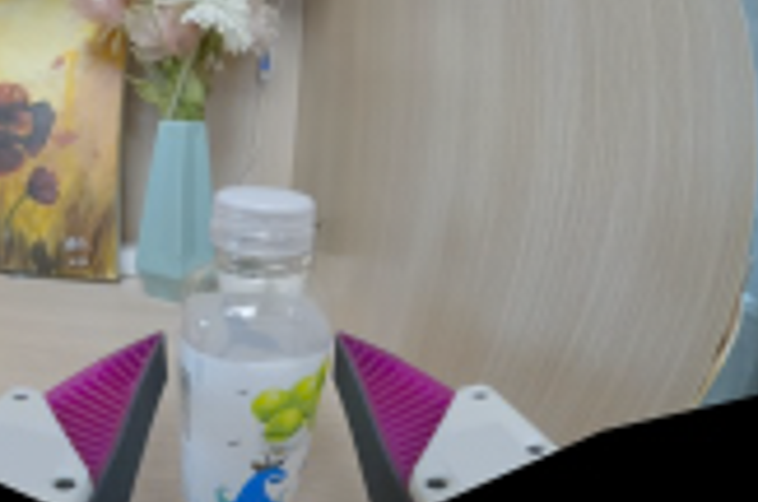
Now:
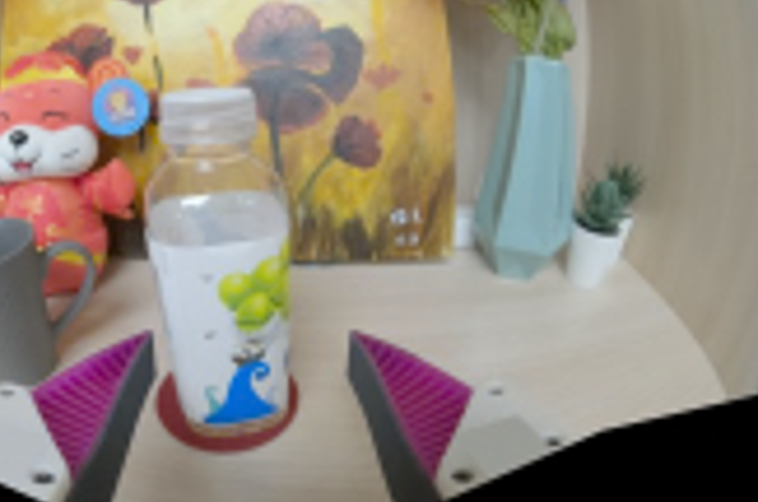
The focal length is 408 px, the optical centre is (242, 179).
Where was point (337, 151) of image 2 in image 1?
[29, 191]
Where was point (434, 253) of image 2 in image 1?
[101, 274]
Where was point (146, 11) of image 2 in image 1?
out of view
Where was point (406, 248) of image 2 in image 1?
[78, 268]
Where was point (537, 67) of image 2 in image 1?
[164, 129]
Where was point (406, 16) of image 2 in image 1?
[90, 93]
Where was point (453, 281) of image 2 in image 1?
[110, 295]
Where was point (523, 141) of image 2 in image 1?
[151, 187]
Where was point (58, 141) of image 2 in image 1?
out of view
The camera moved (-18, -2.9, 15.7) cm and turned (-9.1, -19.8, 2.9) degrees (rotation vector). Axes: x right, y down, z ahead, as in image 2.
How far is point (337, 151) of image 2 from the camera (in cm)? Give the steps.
In image 1: (29, 191)
Lens distortion: too large to triangulate
Depth by eye ~ 35.9 cm
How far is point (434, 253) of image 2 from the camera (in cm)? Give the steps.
In image 1: (101, 274)
Lens distortion: too large to triangulate
Depth by eye ~ 35.4 cm
